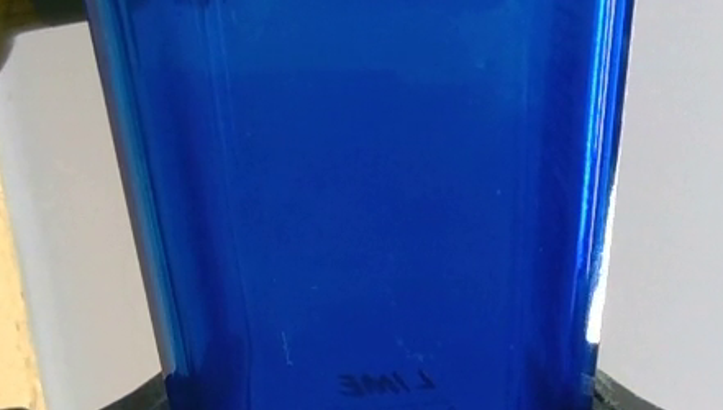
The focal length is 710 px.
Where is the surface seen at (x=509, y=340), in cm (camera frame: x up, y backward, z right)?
(-1.8, -9.4, 2.0)

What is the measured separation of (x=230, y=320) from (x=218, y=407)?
0.014 m

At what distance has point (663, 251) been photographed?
0.594 metres

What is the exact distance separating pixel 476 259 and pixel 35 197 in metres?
0.667

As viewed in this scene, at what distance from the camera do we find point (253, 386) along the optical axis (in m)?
0.096

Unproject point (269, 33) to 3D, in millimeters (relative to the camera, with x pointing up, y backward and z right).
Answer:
(19, -81, -10)

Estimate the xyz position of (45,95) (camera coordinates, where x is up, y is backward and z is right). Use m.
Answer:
(0.098, -0.671, -0.289)

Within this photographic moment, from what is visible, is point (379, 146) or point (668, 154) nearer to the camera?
point (379, 146)

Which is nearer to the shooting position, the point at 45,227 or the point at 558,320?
the point at 558,320

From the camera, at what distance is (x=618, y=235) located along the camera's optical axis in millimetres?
593

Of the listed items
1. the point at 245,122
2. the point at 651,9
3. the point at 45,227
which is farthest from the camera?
the point at 45,227

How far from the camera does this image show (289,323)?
0.092m

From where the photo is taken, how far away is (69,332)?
68.3cm

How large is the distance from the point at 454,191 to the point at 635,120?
1.780 feet

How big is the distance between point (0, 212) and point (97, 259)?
0.299 feet

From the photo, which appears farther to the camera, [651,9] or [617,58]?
[651,9]

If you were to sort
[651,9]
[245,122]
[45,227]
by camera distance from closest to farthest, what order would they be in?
[245,122] < [651,9] < [45,227]

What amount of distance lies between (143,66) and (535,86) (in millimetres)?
45

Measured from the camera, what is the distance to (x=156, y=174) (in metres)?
0.087

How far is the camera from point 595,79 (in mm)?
84

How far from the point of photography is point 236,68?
3.24 inches

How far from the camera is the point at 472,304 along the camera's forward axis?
0.092 metres
